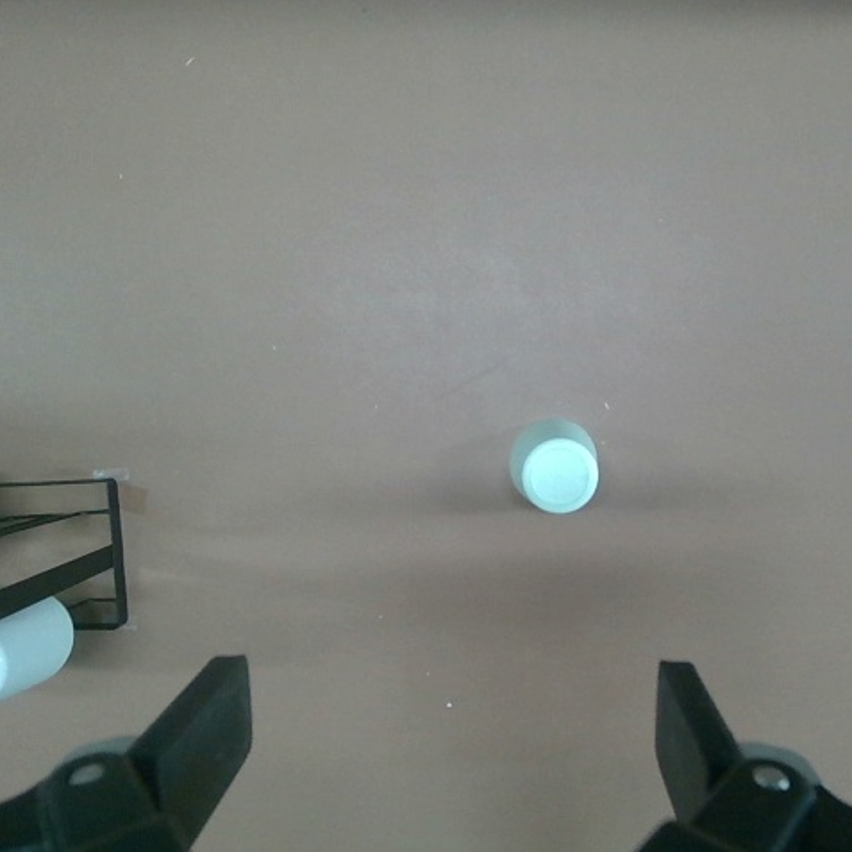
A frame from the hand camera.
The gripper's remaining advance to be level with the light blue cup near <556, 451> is 34cm.
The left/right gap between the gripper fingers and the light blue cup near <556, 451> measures 5cm to the right.
